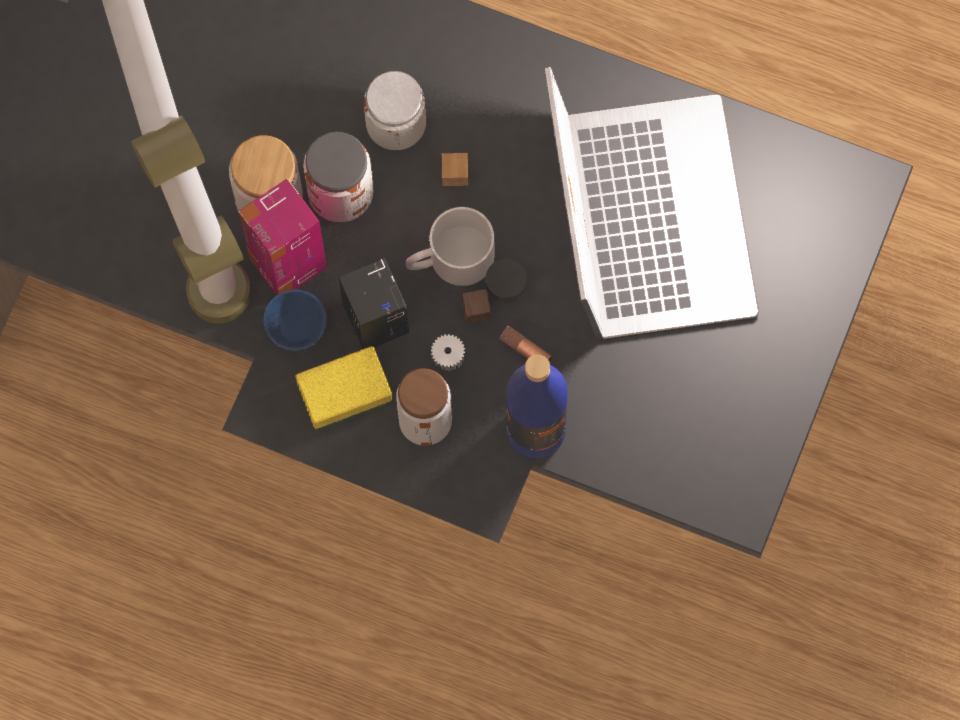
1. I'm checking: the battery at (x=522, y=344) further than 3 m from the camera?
yes
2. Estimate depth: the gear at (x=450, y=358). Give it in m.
4.8 m
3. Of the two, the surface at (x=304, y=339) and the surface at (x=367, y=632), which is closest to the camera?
the surface at (x=304, y=339)
